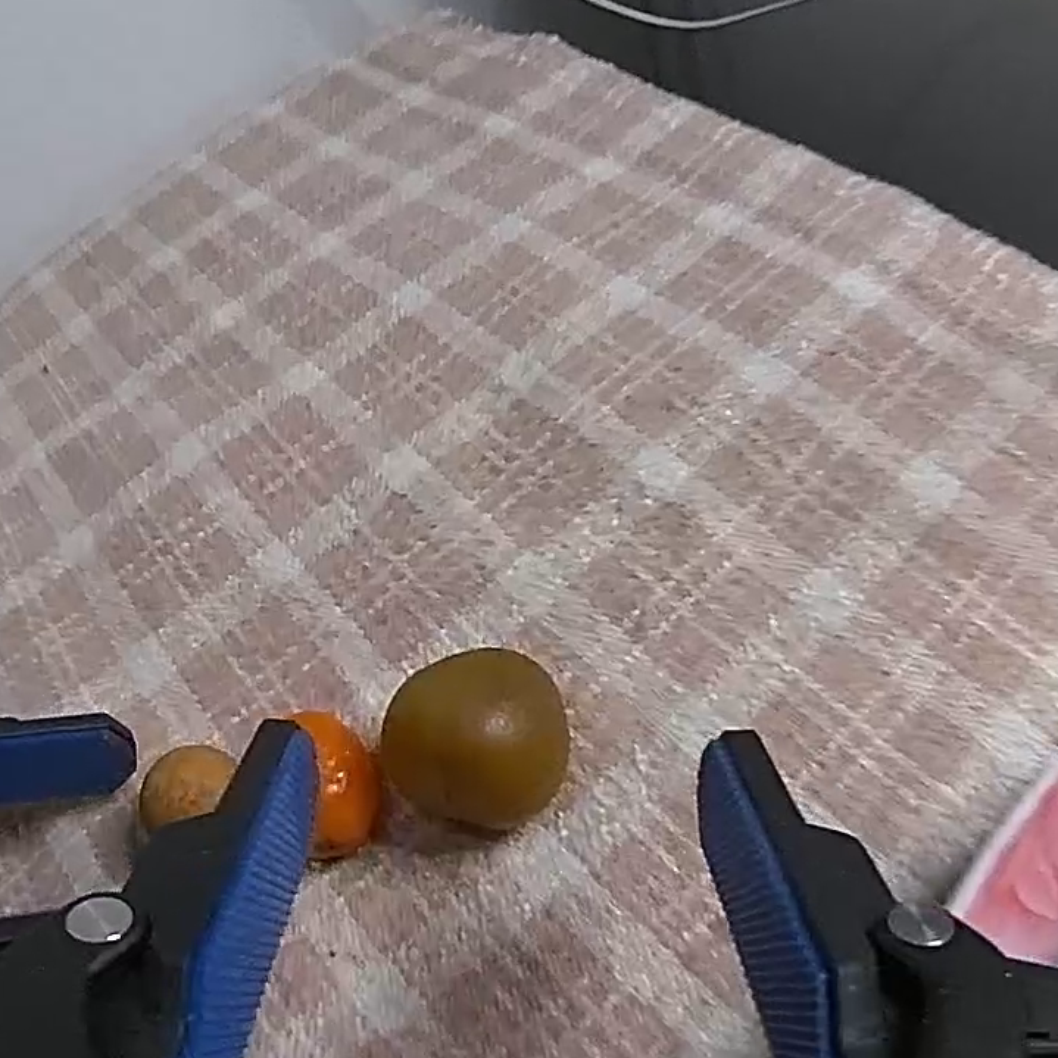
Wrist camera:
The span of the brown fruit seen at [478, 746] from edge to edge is 0.03 m.
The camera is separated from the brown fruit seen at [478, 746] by 0.15 m.
